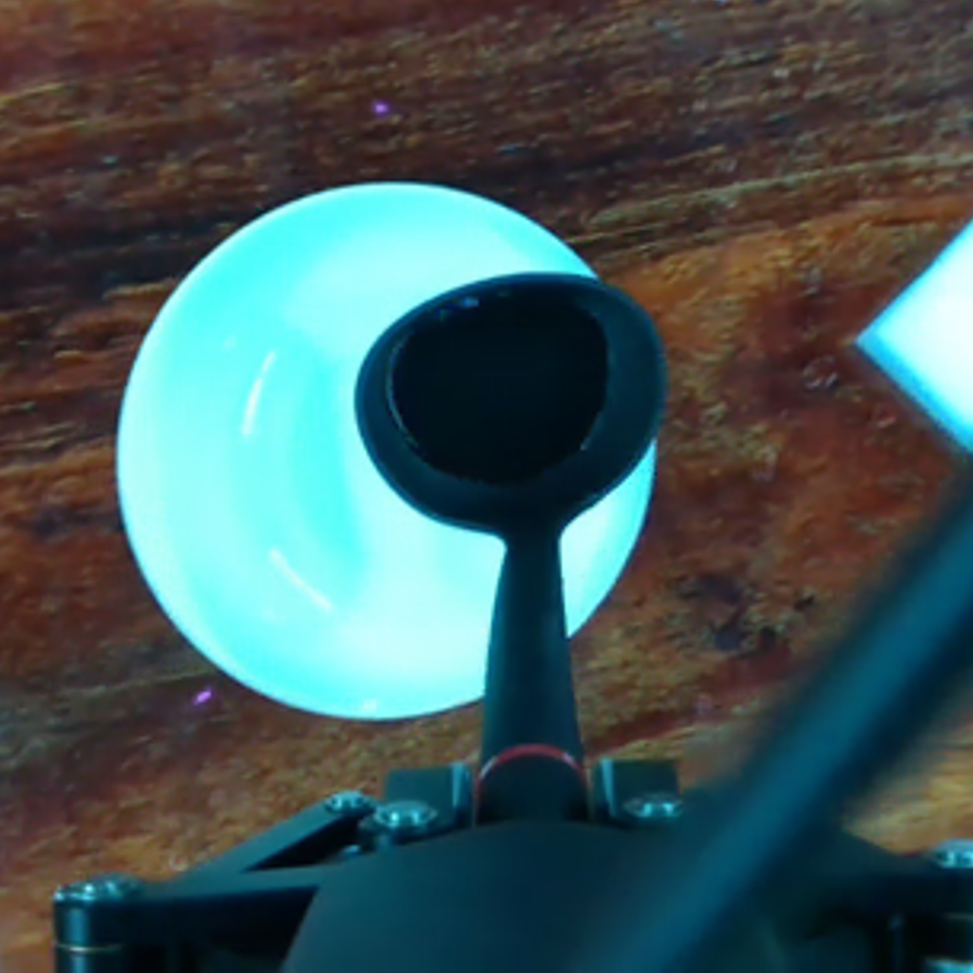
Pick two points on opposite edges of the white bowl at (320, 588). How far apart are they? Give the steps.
Actual size: about 17.9 cm
Opposite edges: (264, 692), (395, 186)
Apparent size = sqrt((395 - 264)^2 + (692 - 186)^2) = 523 px
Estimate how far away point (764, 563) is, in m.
0.582
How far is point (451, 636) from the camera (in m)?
0.542
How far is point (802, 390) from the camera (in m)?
0.587
